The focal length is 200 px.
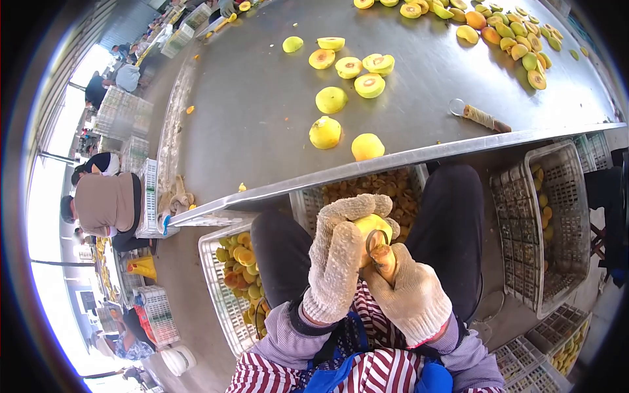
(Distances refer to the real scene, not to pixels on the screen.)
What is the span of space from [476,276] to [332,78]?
50.5 cm

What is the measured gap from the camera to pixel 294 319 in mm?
216

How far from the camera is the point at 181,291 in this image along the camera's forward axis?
1054 mm

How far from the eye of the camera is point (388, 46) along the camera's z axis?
378 mm

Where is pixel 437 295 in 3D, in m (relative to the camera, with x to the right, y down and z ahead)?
(0.122, 0.110, 0.186)

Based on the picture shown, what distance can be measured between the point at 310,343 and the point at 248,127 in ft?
1.592

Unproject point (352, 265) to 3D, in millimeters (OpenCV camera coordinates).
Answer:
(19, 58, 167)

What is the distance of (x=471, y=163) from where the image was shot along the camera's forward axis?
0.638 meters

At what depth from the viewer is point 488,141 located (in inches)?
9.98

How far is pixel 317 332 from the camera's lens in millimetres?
213

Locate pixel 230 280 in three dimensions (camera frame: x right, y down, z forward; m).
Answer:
(-0.401, 0.331, 0.684)

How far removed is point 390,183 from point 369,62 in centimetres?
43.2

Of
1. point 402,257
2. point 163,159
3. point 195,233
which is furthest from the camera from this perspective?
point 195,233

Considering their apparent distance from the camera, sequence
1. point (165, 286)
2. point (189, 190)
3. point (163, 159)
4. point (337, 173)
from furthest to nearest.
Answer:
1. point (165, 286)
2. point (163, 159)
3. point (189, 190)
4. point (337, 173)

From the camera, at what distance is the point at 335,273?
17.2 cm

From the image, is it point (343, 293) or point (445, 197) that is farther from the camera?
point (445, 197)

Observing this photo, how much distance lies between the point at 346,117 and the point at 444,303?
1.204 ft

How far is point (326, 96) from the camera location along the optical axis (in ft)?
1.216

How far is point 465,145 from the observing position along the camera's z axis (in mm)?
267

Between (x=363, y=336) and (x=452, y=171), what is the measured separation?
0.944 ft

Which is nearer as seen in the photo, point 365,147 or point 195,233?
point 365,147

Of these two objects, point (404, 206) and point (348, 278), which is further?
point (404, 206)

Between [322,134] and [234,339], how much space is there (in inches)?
32.31
